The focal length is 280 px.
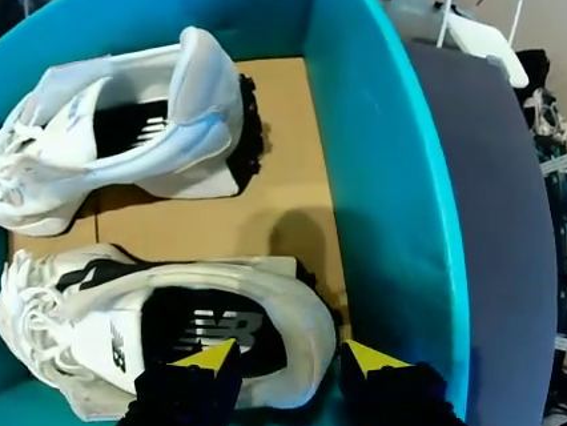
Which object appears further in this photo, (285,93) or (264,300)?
(285,93)

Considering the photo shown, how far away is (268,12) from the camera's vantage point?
185 mm

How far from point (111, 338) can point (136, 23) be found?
0.713 ft

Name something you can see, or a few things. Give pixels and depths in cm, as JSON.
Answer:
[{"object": "shoebox", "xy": [391, 177], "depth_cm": 12.4}]

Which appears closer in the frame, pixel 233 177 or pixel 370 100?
pixel 370 100

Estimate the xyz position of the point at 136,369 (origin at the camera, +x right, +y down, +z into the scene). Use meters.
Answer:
(-0.067, 0.068, 0.099)

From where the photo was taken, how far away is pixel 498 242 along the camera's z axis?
0.236m

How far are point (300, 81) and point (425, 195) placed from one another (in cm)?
18.9

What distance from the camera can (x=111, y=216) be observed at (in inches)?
8.38

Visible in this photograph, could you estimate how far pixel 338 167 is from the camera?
0.656 ft

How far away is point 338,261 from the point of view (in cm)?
21.9

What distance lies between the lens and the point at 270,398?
0.099 m

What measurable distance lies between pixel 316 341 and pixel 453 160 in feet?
0.815

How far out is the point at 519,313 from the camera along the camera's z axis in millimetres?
223

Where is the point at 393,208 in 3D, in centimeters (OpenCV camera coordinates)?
(5.2, -0.3, 12.7)

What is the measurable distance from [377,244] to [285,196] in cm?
9.4

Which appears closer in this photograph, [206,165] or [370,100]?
[370,100]

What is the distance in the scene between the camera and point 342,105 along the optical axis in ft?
0.566
